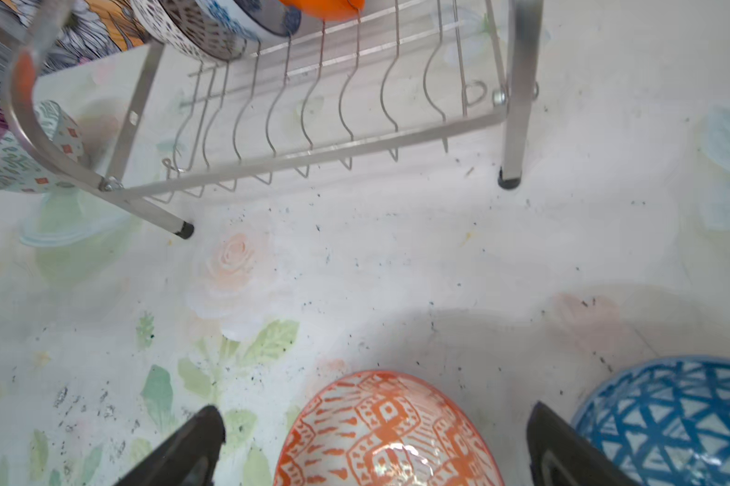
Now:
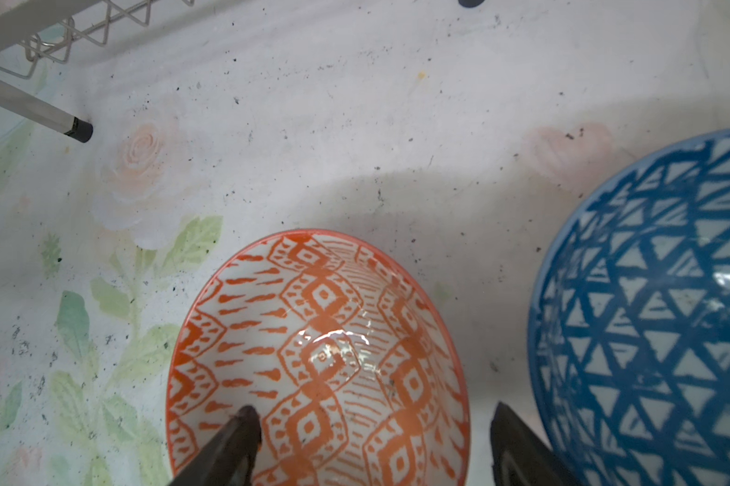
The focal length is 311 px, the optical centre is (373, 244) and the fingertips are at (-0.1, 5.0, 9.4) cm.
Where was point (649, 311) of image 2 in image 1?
[650, 462]
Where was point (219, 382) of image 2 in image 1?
[305, 478]
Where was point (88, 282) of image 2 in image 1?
[176, 360]
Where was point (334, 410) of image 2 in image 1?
out of view
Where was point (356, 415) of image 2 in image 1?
out of view
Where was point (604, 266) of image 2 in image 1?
[613, 422]
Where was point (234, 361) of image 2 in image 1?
[316, 460]
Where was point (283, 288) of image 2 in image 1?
[359, 402]
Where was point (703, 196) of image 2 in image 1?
[683, 386]
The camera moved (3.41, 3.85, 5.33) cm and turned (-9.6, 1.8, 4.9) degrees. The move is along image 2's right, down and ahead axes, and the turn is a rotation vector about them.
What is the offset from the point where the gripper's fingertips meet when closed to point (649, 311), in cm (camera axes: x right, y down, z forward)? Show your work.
Match in image 1: (650, 462)
Lens distortion: small, but non-square pixels can throw off triangulation
Estimated depth ~ 11.9 cm
Right of the camera ~ 10.6 cm
Down from the camera ~ 2.4 cm
From the fingertips = (right, down, depth) - fingertips = (10.6, 2.4, 11.9) - (-0.1, 5.0, 9.4) = (10.7, -2.6, 2.5) cm
Would the fingertips close on that exact spot? no
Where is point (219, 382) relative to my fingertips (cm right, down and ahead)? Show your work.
Match in image 1: (305, 478)
Lens distortion: small
Corrected for the turn = (305, 478) rotated by (9.6, -1.8, -4.9) degrees = (318, 411)
Disparity in x = 318 - 219 = 99 px
Pixels from centre = 318 - 373 = -55 px
Depth = (focal length * move right - pixels from centre * move ahead) / disparity = (311 * 3.41 - (-55) * 5.33) / 99 = (1060.51 - (-293.15)) / 99 = 1353.66 / 99 = 13.7 cm
Right of the camera ~ -6.7 cm
Down from the camera ~ 5.6 cm
From the fingertips = (right, down, depth) - fingertips = (-6.7, 5.6, 13.7) - (-0.1, 5.0, 9.4) = (-6.6, 0.6, 4.3) cm
Would the fingertips close on that exact spot? no
